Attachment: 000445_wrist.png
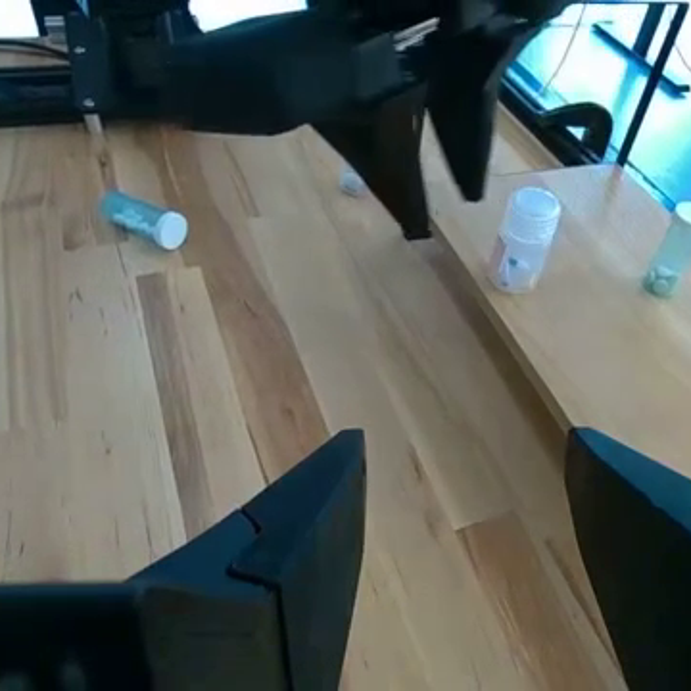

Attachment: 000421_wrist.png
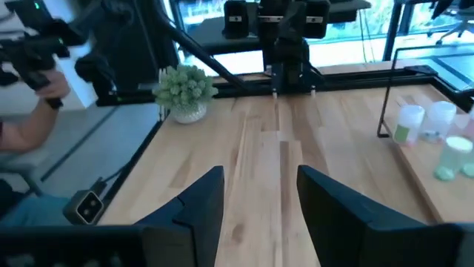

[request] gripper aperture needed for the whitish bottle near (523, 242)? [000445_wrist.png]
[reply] 36 millimeters
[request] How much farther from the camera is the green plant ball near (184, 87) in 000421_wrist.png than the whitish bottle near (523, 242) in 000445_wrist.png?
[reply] 179 millimeters
